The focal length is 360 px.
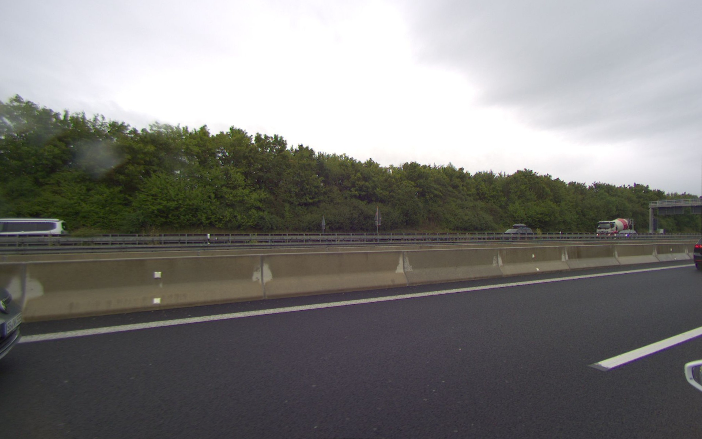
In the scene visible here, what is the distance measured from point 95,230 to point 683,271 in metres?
25.1

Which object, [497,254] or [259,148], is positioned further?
[259,148]

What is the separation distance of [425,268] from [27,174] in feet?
143

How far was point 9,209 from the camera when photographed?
1302 inches

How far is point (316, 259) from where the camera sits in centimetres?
765

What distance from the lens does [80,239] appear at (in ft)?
59.9

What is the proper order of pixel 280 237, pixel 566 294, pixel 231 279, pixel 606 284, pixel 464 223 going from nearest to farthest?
1. pixel 231 279
2. pixel 566 294
3. pixel 606 284
4. pixel 280 237
5. pixel 464 223

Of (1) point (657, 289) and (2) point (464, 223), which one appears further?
(2) point (464, 223)

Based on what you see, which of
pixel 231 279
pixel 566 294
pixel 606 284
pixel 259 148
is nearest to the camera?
pixel 231 279

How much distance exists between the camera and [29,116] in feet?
122

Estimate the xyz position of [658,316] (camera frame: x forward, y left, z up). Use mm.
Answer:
(5875, -4970, -1489)

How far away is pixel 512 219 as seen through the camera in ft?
228

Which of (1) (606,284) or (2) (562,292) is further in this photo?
(1) (606,284)

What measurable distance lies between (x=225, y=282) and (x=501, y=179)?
78.8 meters

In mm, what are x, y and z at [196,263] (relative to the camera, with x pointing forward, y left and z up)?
(6384, 2789, -706)

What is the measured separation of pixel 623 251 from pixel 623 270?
3859 millimetres

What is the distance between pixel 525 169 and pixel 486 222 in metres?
20.9

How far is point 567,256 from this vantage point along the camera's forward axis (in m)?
12.5

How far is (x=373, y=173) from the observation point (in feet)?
184

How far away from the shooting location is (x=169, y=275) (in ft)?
20.3

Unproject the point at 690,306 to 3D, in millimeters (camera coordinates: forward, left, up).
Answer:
(6636, -6209, -1482)

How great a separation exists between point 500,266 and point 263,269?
7060mm

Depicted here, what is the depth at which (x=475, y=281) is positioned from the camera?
9.10 metres
